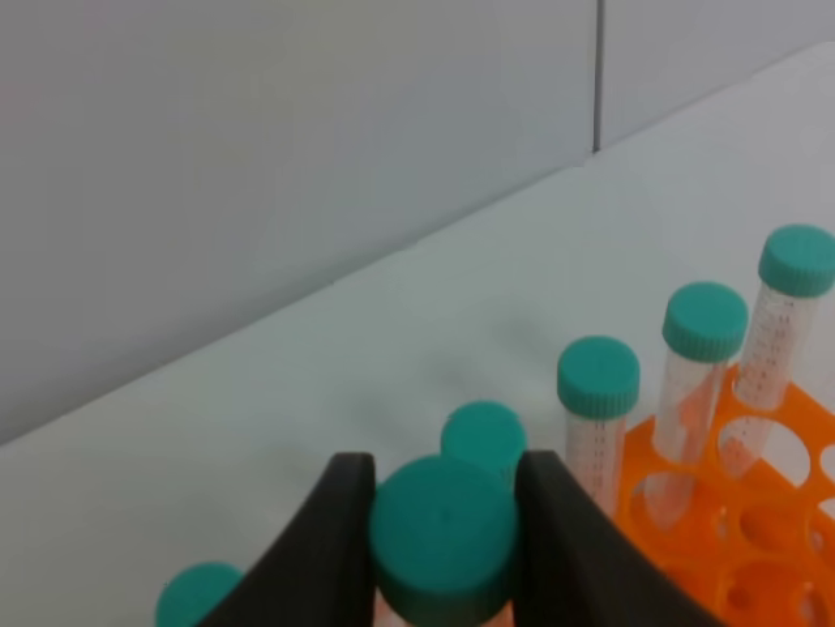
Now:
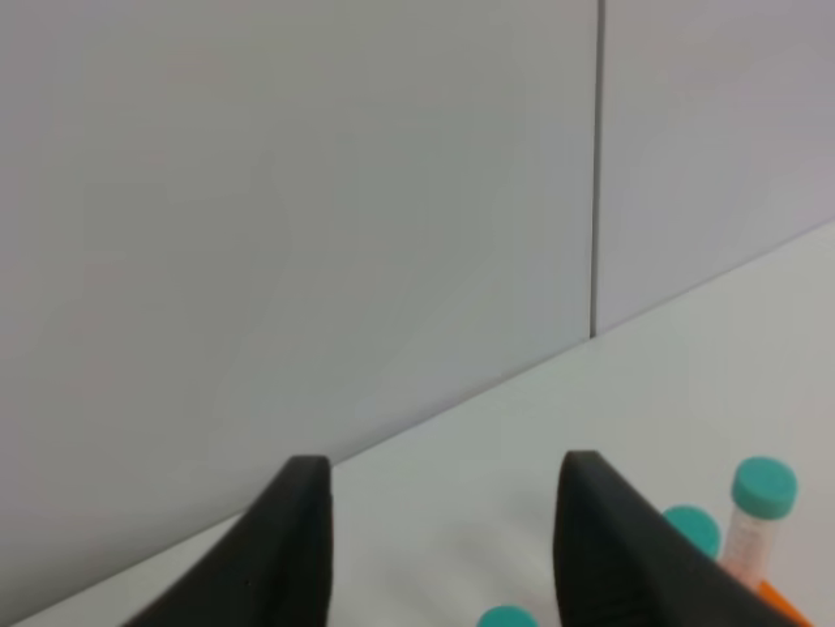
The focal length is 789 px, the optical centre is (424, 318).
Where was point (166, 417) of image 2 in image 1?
[109, 232]
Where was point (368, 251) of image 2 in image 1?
[331, 34]
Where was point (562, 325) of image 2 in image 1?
[560, 139]
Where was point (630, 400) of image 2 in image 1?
[635, 216]
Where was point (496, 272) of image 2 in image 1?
[484, 69]
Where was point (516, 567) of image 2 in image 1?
[508, 388]
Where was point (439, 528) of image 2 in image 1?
[424, 353]
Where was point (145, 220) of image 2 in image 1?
out of view
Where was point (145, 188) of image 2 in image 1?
out of view
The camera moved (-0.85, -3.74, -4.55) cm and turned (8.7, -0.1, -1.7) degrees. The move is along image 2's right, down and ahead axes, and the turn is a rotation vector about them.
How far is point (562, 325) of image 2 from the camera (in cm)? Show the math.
Same point in image 1: (560, 139)
Lens distortion: small
Without the rotation = (560, 139) rotated by (-8.7, 0.1, 1.7) degrees = (562, 266)
Parallax in y = 266 - 325 = -59 px
Pixels from centre = 266 - 318 = -52 px
Depth = (focal length * move down - pixels from centre * move ahead) / parallax = (789 * (-3.74) - (-52) * (-4.55)) / (-59) = (-2950.86 - 236.6) / (-59) = -3187.46 / (-59) = 54.0 cm
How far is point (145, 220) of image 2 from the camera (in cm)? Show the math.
Same point in image 1: out of view, so can't triangulate
Depth by eye ~ 34.6 cm
